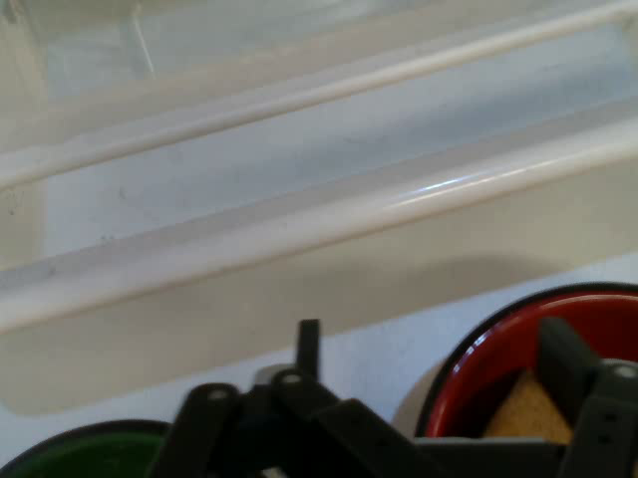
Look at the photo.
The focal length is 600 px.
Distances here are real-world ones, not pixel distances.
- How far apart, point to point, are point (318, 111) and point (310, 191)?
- 15.4 cm
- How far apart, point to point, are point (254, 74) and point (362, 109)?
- 6.8 cm
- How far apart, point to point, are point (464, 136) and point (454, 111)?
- 1.7 cm
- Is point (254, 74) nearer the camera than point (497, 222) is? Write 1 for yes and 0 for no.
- 0
